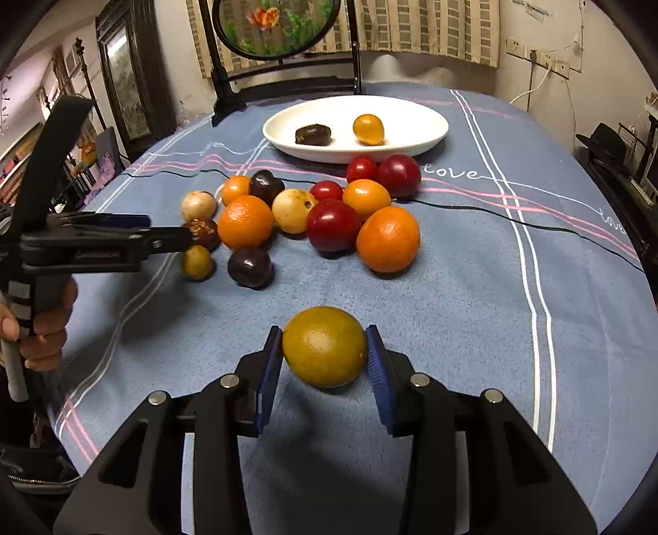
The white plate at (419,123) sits 0.313 m from the camera.
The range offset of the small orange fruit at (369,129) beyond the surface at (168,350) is 0.125 m.
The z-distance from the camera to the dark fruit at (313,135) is 0.280 m.
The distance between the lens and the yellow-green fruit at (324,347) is 0.103 m.
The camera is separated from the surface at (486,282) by 0.152 m.
